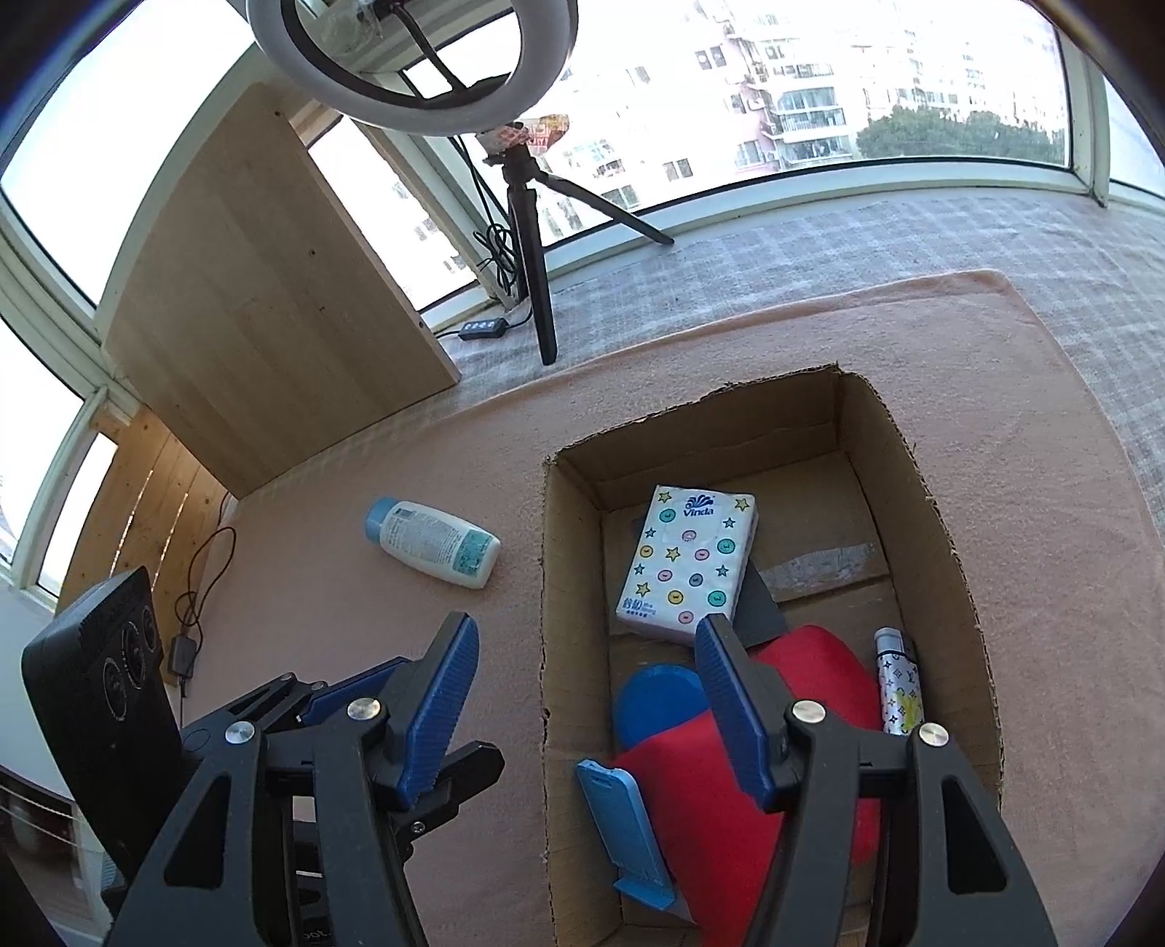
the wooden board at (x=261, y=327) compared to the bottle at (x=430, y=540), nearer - the bottle
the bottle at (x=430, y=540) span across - 5 cm
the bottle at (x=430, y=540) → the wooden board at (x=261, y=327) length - 36 cm
